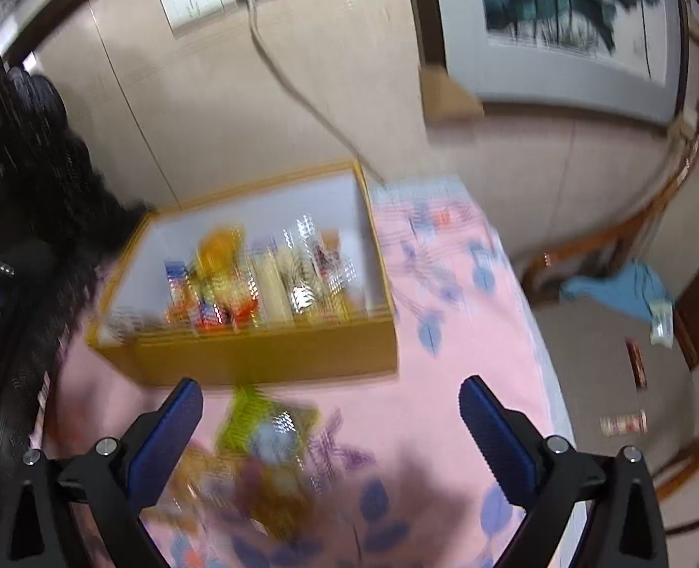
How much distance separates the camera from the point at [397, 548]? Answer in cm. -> 19.4 centimetres
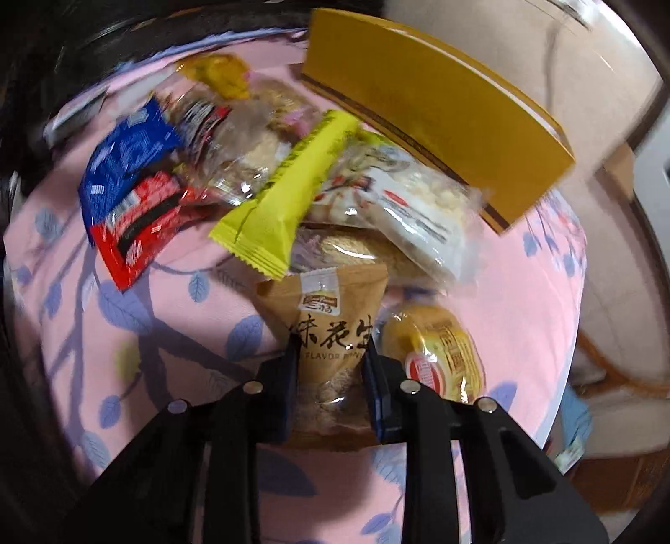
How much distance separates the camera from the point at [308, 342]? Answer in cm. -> 10.0 centimetres
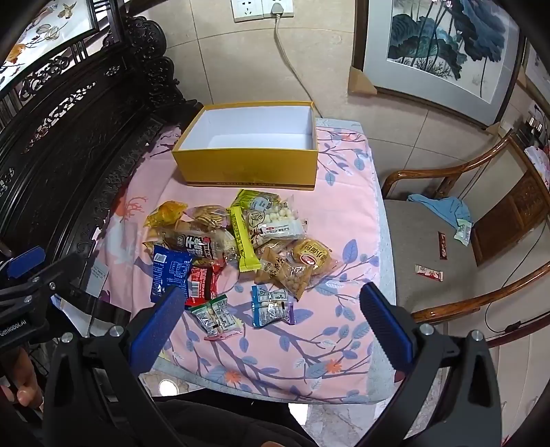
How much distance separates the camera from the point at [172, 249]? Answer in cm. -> 39.1 centimetres
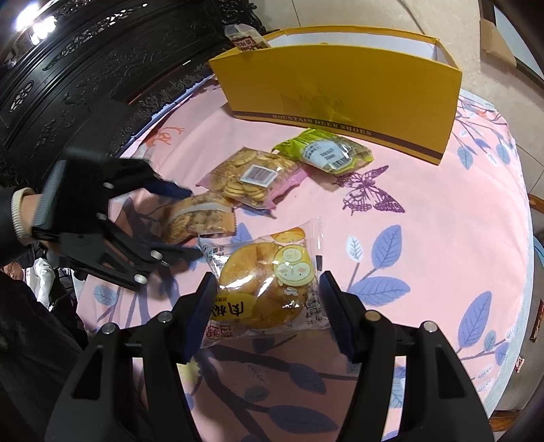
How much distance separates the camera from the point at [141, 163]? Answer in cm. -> 19.6 centimetres
